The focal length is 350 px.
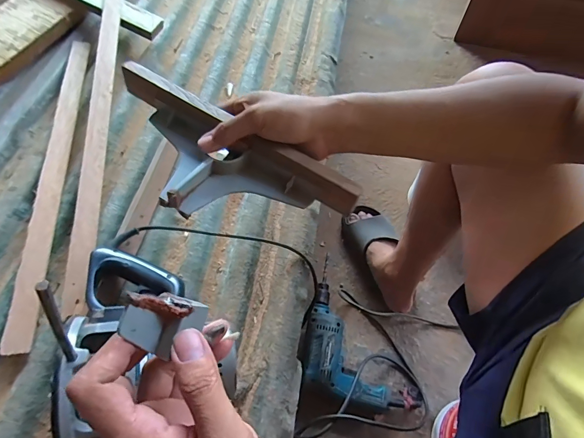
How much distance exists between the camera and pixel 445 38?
124.8cm

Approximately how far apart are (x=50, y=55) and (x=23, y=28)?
0.065m

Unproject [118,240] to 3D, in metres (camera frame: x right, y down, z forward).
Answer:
(-0.280, 0.034, 0.569)

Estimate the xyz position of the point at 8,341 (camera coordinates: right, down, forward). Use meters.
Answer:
(-0.412, 0.177, 0.513)

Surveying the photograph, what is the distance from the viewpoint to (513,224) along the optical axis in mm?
469

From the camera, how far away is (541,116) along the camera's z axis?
343mm

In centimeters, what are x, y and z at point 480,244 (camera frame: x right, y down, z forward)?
(26.7, 3.7, 50.1)

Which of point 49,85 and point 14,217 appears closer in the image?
point 14,217

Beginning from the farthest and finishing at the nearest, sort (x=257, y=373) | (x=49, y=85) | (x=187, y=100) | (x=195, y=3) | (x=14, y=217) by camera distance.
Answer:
(x=195, y=3), (x=49, y=85), (x=14, y=217), (x=257, y=373), (x=187, y=100)

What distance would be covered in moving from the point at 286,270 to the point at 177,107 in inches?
13.69

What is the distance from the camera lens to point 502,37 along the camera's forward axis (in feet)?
3.958

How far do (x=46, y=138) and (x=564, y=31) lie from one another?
1.503m

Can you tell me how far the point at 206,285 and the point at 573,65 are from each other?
1.479 metres

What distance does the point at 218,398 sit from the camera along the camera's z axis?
193mm

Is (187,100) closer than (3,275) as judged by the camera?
Yes

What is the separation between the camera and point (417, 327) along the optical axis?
0.781 m

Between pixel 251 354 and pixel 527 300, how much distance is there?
400 millimetres

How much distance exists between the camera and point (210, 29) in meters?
0.951

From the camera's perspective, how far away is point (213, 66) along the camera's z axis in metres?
0.855

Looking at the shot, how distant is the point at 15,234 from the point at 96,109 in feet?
0.907

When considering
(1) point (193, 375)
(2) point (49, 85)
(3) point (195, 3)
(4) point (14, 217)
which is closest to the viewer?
(1) point (193, 375)

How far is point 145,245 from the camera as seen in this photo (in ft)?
2.044
